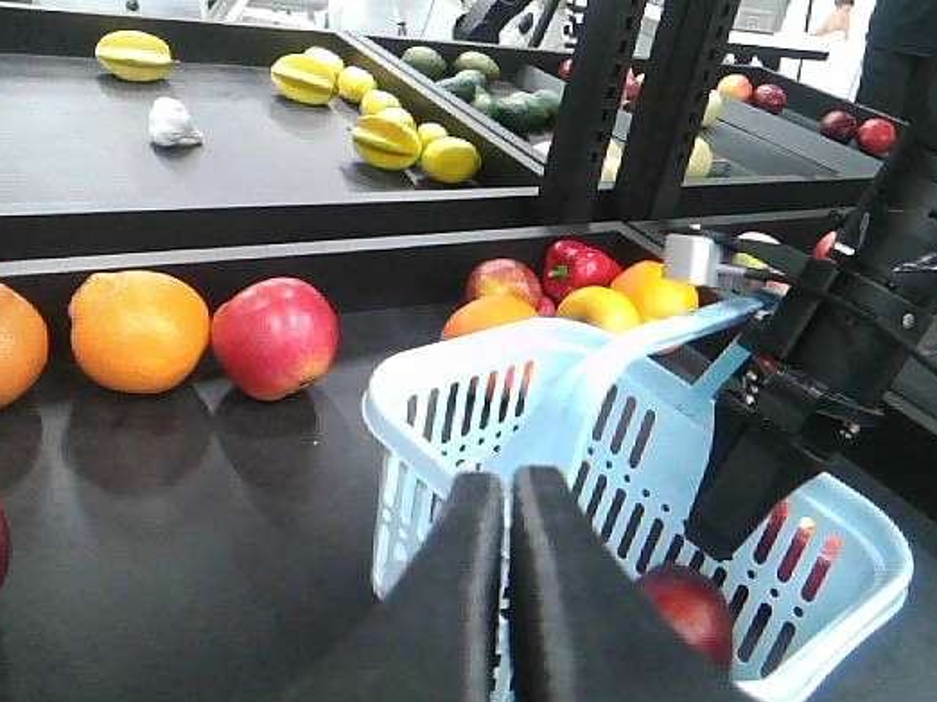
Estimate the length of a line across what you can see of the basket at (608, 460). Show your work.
Physical size ≈ 29.5 cm
Endpoints: (368, 388), (909, 550)
Apparent size = sqrt((909 - 368)^2 + (550 - 388)^2) = 565 px
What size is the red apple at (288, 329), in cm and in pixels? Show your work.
Physical size ≈ 9.2 cm
Endpoints: (225, 367), (330, 305)
Apparent size = sqrt((330 - 225)^2 + (367 - 305)^2) = 122 px
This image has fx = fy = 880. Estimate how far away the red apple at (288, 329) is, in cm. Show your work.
Distance = focal length * physical size / apparent size = 880 * 9.2 / 122 = 66.4 cm
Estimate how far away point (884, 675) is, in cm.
58.9
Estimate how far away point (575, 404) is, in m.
0.368
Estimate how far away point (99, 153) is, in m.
1.066
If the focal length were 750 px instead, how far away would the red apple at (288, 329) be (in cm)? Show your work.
Distance = focal length * physical size / apparent size = 750 * 9.2 / 122 = 56.6 cm
